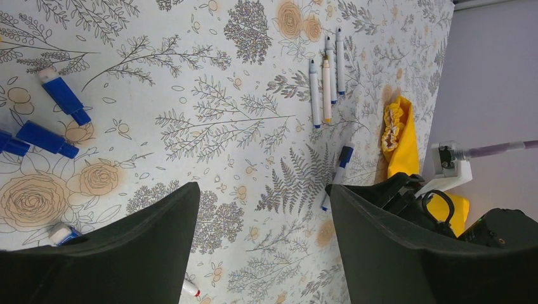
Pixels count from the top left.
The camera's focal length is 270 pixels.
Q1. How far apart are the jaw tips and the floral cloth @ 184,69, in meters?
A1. 0.151 meters.

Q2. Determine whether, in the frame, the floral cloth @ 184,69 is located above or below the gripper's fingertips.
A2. Above.

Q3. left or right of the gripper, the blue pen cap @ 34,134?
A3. Left.

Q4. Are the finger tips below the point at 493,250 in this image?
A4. No.

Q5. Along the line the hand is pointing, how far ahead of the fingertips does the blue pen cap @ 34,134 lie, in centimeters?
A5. 3.9 centimeters.

